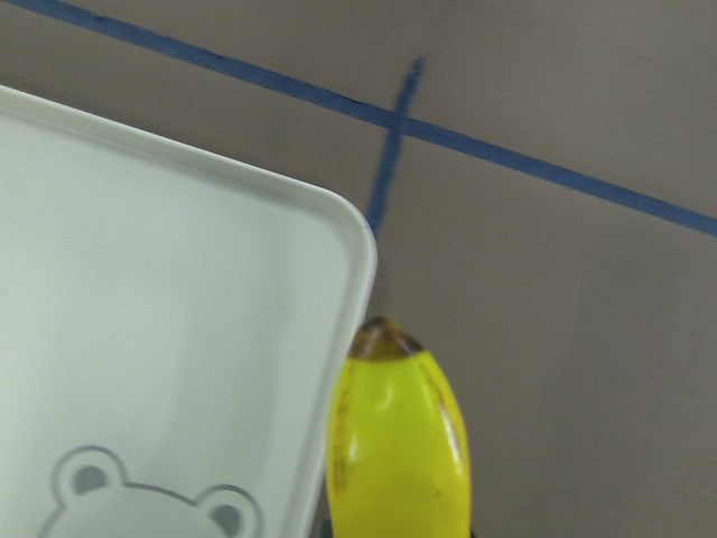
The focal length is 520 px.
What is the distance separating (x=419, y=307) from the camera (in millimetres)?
279

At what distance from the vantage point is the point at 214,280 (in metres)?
0.268

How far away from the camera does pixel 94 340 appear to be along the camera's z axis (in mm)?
261

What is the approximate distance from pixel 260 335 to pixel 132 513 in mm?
106

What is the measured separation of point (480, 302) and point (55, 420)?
0.735ft

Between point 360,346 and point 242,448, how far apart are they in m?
0.162

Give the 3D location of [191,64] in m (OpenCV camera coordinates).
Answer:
(-0.090, -0.111, 0.278)

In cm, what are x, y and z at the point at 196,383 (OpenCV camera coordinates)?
(-8.2, 5.6, 26.3)

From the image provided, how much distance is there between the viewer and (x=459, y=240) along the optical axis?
284 mm

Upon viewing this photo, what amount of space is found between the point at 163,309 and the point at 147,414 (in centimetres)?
5.2

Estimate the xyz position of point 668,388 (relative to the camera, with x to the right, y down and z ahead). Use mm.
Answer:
(171, 64, 288)

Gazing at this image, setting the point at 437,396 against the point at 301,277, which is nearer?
the point at 437,396

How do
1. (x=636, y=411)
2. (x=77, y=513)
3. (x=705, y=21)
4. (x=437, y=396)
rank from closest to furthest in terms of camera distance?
(x=437, y=396) → (x=77, y=513) → (x=636, y=411) → (x=705, y=21)

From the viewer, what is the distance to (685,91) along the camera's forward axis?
0.303 metres

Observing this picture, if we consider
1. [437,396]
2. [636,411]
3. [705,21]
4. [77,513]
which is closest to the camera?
[437,396]

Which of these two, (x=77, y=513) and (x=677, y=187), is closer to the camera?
(x=77, y=513)

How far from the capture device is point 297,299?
0.270 m

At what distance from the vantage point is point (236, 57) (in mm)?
281

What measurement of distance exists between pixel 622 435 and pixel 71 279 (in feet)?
0.988

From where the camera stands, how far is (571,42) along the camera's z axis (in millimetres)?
299

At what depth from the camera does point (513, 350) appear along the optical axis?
0.282 meters

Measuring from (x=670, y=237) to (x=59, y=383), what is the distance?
0.335 metres
